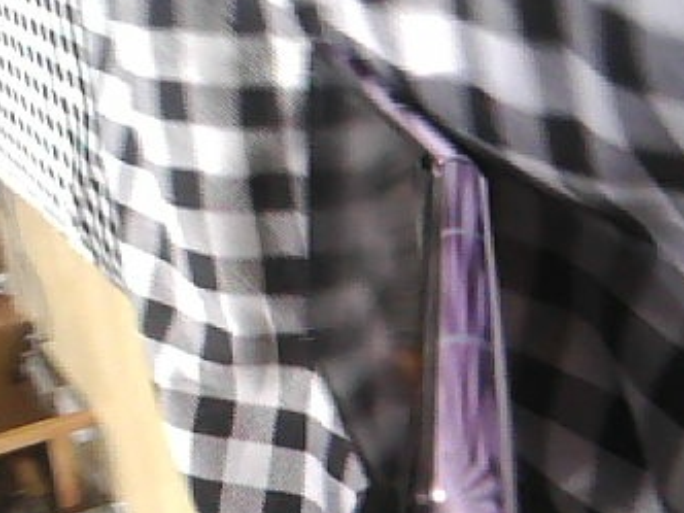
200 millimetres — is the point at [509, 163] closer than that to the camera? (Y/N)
Y.

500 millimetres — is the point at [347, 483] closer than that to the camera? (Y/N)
Y.

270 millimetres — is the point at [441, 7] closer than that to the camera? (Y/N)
Y.

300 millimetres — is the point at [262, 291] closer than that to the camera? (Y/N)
Y.

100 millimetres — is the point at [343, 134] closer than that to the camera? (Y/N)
N.

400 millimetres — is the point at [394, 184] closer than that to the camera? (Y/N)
Y.

